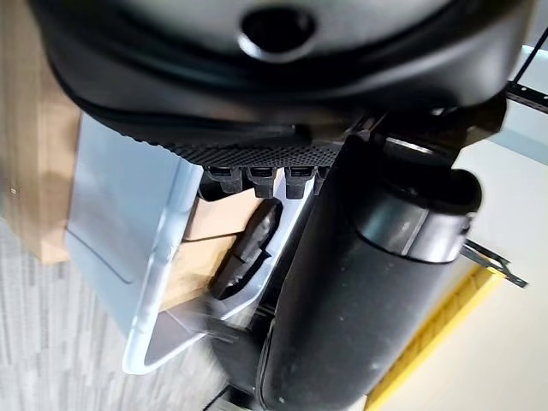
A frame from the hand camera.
<question>Could you estimate how far pixel [266, 149] is from the camera? No need to be exact.</question>
<answer>74 mm</answer>
<question>Could you estimate how far pixel [342, 334] is from the camera? No need to be exact.</question>
<answer>75 mm</answer>
<question>Could you estimate how far pixel [210, 145] is from the camera? No need to be exact.</question>
<answer>72 mm</answer>
